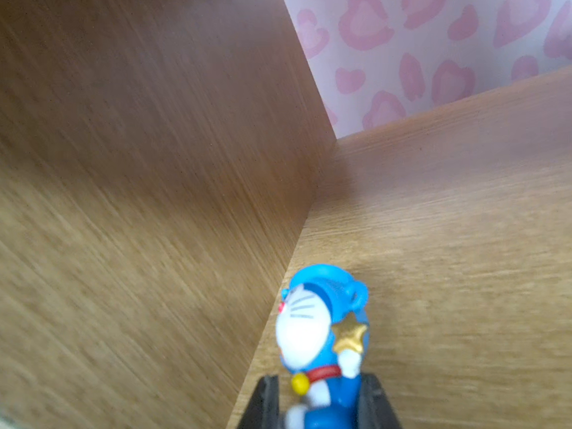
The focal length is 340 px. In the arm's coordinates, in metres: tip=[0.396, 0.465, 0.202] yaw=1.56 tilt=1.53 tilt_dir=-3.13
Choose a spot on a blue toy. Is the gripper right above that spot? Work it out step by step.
Blue toy: at (323, 320)
Spot straight below the gripper: (317, 395)
Error right in the image: about 0.009 m
Error up in the image: about 0.009 m
Image right, in the arm's axes = (cos(yaw), sin(yaw)) = (cos(1.56), sin(1.56)) = (0.011, 1.000)
Image up, in the arm's axes = (-sin(yaw), cos(yaw)) = (-1.000, 0.011)
Move = error right * image right + error up * image up = 0.009 * (0.011, 1.000) + 0.009 * (-1.000, 0.011) = (-0.009, 0.009) m
Goal = tip + move = (0.396, 0.465) + (-0.009, 0.009) = (0.387, 0.474) m
Distance to move = sqrt((-0.009)^2 + 0.009^2) = 0.013 m
Lined up (within 0.02 m)? 0.013 < 0.02, so yes
